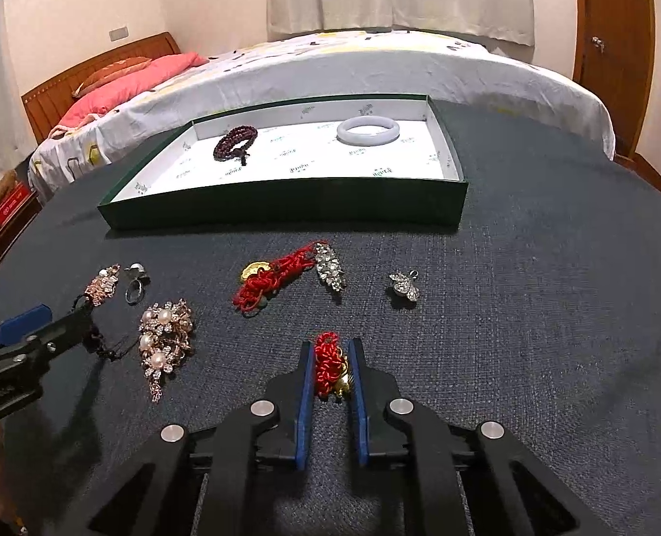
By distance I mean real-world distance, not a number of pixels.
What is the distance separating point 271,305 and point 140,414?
0.099m

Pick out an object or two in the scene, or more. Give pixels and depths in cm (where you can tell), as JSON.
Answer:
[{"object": "crystal brooch", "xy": [330, 263], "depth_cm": 16.5}, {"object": "dark red bead bracelet", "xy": [234, 141]}, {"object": "green tray", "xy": [280, 206], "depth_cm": 19.7}, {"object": "round table", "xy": [544, 340], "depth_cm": 12.1}, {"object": "bed", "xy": [376, 66], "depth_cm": 43.9}, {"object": "small crystal pendant", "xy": [404, 285], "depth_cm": 14.8}]

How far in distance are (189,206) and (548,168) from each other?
34.4cm

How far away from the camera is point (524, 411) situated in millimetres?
100

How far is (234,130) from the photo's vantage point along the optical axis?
1.112 ft

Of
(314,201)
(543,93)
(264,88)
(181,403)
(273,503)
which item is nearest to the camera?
(273,503)

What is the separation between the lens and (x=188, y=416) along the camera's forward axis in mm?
120

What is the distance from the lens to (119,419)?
0.386 feet

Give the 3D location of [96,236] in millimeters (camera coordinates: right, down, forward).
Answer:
(-259, -37, 251)

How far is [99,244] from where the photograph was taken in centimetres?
23.9

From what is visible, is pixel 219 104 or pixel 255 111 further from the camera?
pixel 219 104

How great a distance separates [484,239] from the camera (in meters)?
0.175

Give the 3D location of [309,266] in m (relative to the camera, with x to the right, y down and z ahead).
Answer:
(-0.013, -0.001, 0.176)

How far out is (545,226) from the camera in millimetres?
177

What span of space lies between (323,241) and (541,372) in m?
0.150

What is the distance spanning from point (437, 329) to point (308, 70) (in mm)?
535

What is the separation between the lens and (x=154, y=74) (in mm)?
1030

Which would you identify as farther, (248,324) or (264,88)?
(264,88)
